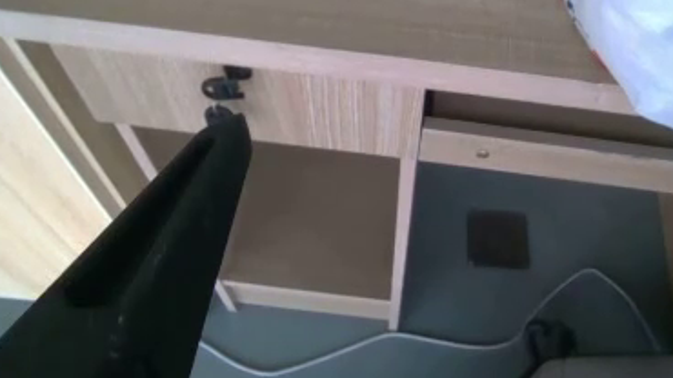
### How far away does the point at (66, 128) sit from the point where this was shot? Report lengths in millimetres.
576 mm or so.

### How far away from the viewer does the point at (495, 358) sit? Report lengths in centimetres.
It's about 97.5 cm away.

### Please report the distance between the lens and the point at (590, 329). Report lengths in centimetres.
Estimated at 97.9 cm.

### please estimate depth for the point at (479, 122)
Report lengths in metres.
I'd estimate 0.485 m.

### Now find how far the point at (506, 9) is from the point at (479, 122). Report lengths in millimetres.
Estimated: 99 mm.

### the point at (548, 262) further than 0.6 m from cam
yep

